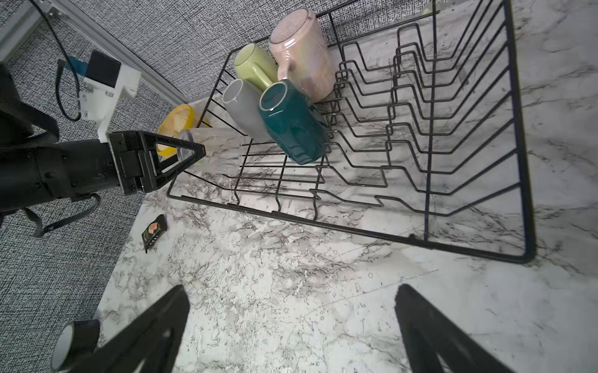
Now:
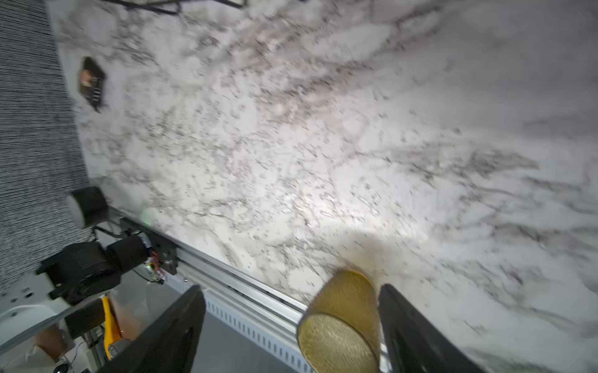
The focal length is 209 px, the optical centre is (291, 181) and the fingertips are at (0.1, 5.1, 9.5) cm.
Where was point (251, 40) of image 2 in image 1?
[278, 233]
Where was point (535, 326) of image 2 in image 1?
out of view
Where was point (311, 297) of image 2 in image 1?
out of view
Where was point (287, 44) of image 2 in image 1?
[300, 241]
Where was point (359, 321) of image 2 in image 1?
out of view
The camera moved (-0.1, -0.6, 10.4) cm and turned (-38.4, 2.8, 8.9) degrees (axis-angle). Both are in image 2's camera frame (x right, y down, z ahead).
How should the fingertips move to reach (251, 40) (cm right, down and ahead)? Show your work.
In image 1: (278, 233)
Lens distortion: small, but non-square pixels can throw off triangulation
Depth ≈ 24.0 cm
Right of the camera ≈ -4.6 cm
Down from the camera ≈ -15.1 cm
From the fingertips = (right, down, depth) - fingertips = (-4.6, -15.1, 24.0) - (0.1, 5.1, 9.5) = (-4.7, -20.2, 14.5) cm
If I closed now, would that point be between the fingertips? no
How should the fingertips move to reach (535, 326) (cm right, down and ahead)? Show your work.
In image 1: out of view, so can't triangulate
Depth ≈ 17.5 cm
Right of the camera ≈ 20.5 cm
Down from the camera ≈ 11.4 cm
From the fingertips = (right, down, depth) - fingertips = (20.5, 11.4, 17.5) - (0.1, 5.1, 9.5) = (20.4, 6.3, 8.0) cm
If I closed now, would that point be between the fingertips? no
